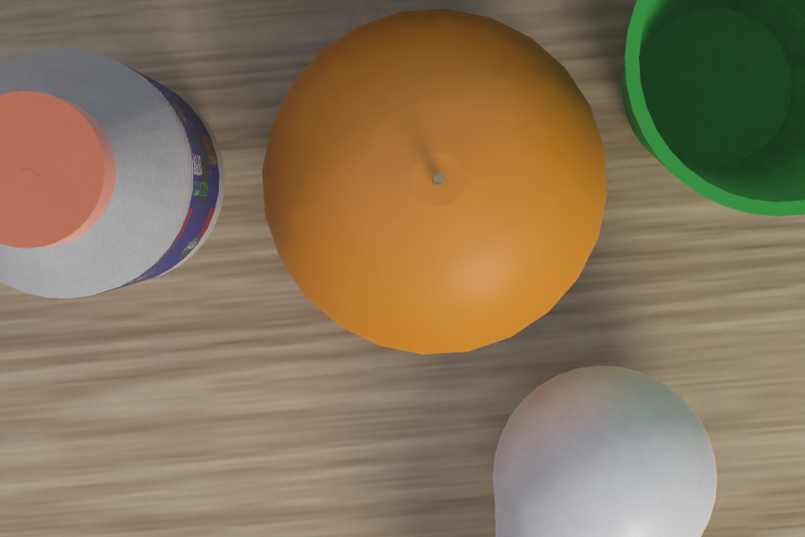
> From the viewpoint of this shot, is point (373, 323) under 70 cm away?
yes
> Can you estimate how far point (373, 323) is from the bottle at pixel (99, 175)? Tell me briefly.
From the bottle at pixel (99, 175) to point (373, 323) it is 8 cm.
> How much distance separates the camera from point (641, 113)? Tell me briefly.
From where the picture was taken, point (641, 113) is about 36 cm away.
